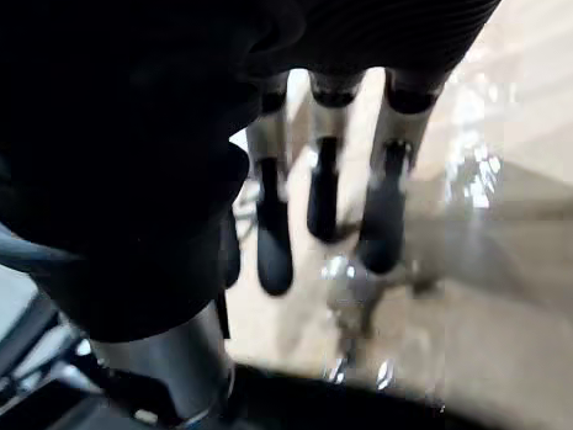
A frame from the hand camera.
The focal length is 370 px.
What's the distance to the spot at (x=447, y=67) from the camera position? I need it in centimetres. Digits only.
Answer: 9.3
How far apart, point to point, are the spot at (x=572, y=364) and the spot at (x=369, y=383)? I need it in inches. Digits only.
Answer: 2.4
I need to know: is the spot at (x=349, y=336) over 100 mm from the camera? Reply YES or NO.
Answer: YES
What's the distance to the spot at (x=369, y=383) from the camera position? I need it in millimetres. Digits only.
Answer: 135
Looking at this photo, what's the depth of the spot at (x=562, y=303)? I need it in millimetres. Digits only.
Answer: 111
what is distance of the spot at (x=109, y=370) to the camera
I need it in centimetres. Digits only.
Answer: 8.2
